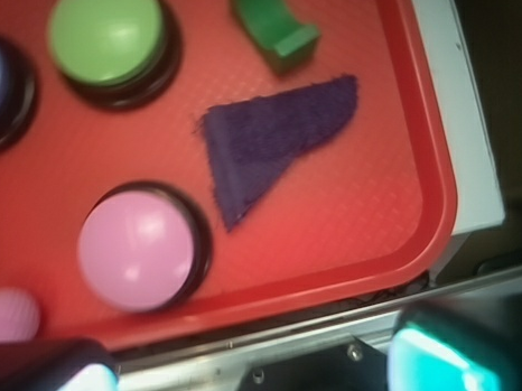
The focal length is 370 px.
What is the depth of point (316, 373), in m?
0.22
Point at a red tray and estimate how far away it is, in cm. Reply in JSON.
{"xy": [357, 219], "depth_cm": 24.8}
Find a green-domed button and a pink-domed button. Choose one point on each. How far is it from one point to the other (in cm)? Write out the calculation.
Green-domed button: at (105, 31), depth ~ 21.9 cm
Pink-domed button: at (143, 244), depth ~ 21.9 cm
Difference in the image plane ~ 13.2 cm
Depth difference = 21.9 - 21.9 = 0.0 cm
Straight-line distance = sqrt(difference in the image plane**2 + depth difference**2) = sqrt(13.2**2 + 0.0**2) = 13.2 cm
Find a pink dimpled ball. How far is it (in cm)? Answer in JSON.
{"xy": [6, 317], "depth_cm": 22.4}
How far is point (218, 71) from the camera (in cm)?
24.8
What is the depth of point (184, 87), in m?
0.25
